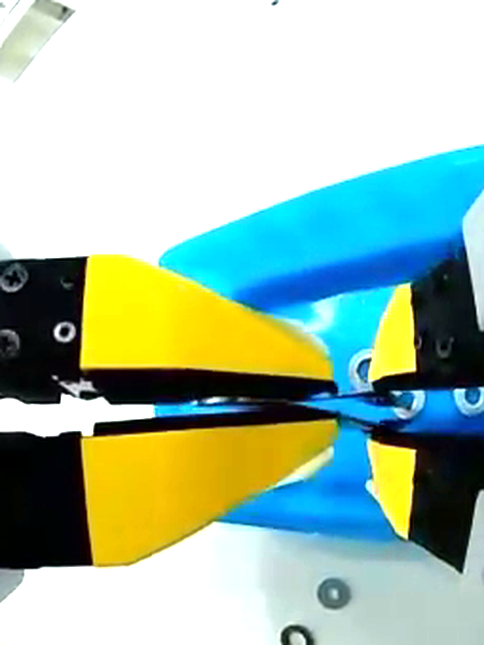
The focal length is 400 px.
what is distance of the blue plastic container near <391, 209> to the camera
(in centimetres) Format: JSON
{"estimate_cm": 14.4}
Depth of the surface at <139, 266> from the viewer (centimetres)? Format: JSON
{"estimate_cm": 7.1}
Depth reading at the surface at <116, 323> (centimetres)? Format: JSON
{"estimate_cm": 6.6}
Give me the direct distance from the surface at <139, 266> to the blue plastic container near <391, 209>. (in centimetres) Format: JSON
{"estimate_cm": 11.1}
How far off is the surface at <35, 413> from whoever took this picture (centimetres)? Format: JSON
{"estimate_cm": 35.3}
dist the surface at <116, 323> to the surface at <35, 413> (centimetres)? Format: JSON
{"estimate_cm": 35.1}
